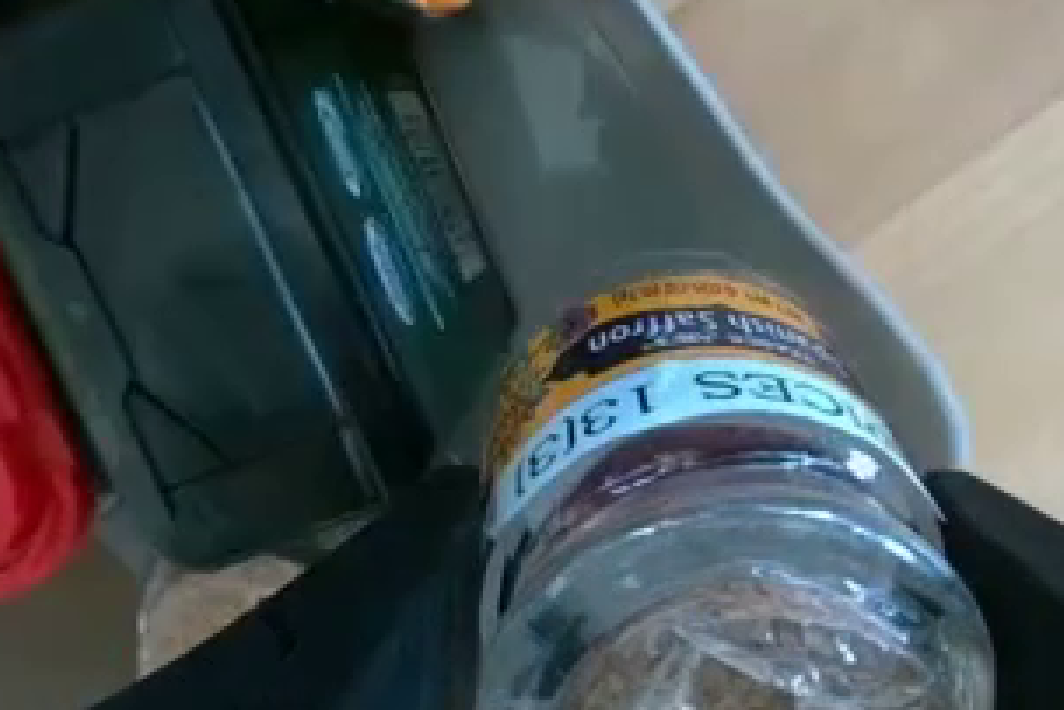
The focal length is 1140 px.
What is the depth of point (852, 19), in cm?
18.6
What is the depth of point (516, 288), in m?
0.191
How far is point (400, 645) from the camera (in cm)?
7.2
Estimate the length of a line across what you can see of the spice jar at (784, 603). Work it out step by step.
Real size ≈ 3.6 cm
Edges: (488, 603), (971, 603)
Size in the image = 971 − 488 = 483 px
